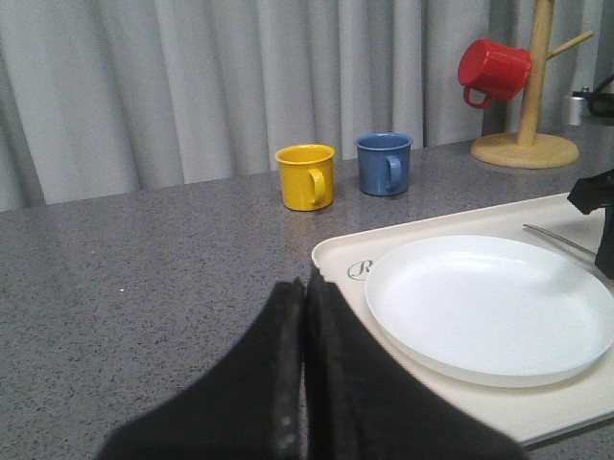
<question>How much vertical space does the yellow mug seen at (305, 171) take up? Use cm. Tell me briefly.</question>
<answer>As it sits, the yellow mug seen at (305, 171) is 6.9cm tall.</answer>
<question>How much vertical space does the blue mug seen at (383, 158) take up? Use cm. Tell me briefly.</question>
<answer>The blue mug seen at (383, 158) stands 6.7cm high.</answer>
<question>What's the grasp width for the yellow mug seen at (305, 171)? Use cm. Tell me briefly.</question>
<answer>The true width of the yellow mug seen at (305, 171) is 6.7cm.</answer>
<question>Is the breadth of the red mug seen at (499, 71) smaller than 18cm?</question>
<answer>yes</answer>
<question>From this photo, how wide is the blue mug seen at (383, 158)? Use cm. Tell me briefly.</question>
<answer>Width-wise, the blue mug seen at (383, 158) comes in at 6.6cm.</answer>
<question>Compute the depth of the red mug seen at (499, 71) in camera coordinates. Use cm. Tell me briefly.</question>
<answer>The red mug seen at (499, 71) is at a depth of 66.2cm.</answer>
